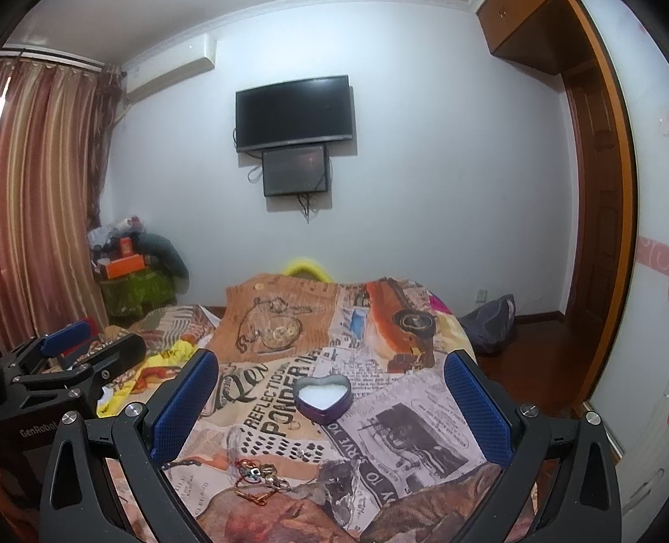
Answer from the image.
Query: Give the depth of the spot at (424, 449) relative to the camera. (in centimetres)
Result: About 29 centimetres.
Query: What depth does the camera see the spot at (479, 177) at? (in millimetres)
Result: Estimated at 1470 millimetres.
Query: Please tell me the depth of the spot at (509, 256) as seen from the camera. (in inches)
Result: 63 inches or so.
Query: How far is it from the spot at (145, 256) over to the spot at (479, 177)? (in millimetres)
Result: Approximately 2223 millimetres.
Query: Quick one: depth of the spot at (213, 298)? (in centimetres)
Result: The spot at (213, 298) sits about 183 centimetres away.
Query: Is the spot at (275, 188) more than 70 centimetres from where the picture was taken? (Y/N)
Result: Y
